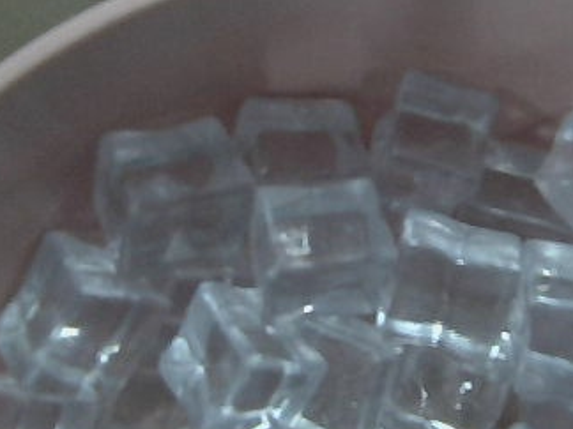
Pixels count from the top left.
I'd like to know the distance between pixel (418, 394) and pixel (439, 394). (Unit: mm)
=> About 4 millimeters
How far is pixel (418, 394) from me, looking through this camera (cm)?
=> About 16.3 centimeters
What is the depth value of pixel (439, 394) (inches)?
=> About 6.4 inches
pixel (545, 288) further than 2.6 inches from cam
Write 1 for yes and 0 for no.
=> 1
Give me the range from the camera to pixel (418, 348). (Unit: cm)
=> About 16.2 centimeters
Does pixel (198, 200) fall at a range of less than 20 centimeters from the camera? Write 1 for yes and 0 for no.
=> 1
